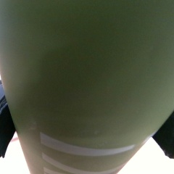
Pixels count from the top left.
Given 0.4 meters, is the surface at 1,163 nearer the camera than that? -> yes
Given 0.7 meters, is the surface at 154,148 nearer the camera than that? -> yes
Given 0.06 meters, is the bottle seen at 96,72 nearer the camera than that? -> yes
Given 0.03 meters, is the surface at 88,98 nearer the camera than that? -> no
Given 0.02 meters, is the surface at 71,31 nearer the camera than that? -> no
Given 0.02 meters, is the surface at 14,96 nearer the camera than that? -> no
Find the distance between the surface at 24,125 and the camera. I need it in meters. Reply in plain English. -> About 0.064 meters.
